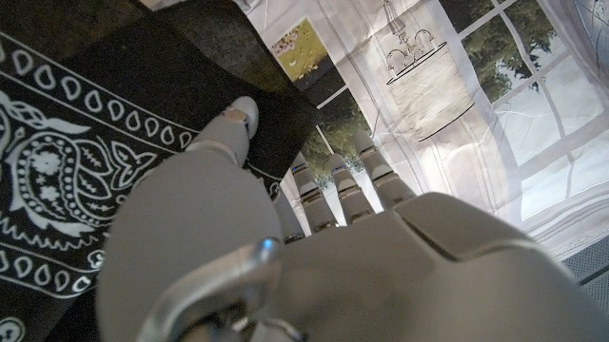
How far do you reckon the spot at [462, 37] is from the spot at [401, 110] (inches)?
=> 5.7 in
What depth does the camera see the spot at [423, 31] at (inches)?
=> 13.5 in
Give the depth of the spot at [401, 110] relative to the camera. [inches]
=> 14.2 in
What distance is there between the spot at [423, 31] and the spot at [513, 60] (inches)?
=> 6.4 in
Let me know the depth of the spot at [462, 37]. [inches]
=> 13.7 in
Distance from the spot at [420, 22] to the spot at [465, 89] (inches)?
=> 5.1 in
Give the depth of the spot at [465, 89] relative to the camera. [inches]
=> 14.1 in
